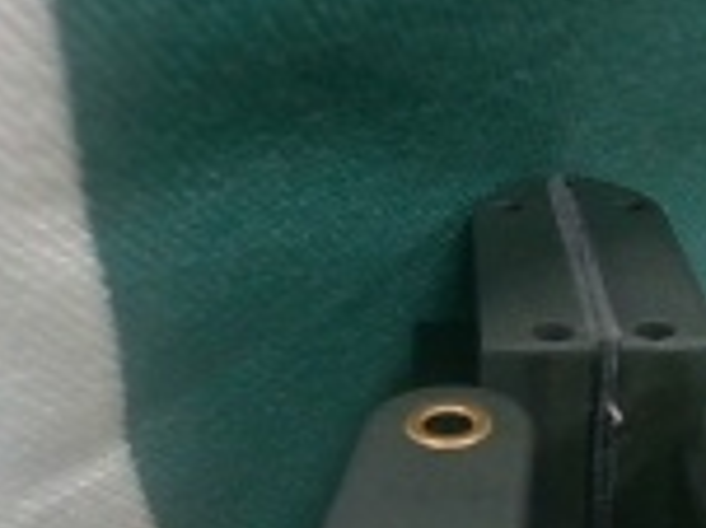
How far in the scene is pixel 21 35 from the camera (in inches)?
3.52

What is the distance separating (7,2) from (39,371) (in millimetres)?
37

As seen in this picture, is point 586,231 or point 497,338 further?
point 586,231

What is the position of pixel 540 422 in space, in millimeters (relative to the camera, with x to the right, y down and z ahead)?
(16, 13, 84)

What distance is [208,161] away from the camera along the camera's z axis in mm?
106

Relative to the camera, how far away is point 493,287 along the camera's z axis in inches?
3.74

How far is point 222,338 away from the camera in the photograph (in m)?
0.117

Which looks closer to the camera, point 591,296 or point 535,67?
point 591,296

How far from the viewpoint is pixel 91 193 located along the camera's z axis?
10.0cm

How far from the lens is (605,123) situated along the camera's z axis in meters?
0.139

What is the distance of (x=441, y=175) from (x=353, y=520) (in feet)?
0.214

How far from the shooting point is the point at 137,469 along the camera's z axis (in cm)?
12.0

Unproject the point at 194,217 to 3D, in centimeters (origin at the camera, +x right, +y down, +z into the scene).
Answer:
(-1.6, -0.5, 10.8)

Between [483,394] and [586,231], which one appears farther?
[586,231]

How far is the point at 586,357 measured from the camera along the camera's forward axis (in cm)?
8.2

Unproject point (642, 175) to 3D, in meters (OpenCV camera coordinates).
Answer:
(0.044, -0.014, 0.150)

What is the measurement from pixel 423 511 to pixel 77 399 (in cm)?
5.5

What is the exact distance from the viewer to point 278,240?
11.6 centimetres

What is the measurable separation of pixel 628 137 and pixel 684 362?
0.069 meters

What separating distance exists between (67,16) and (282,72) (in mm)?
23
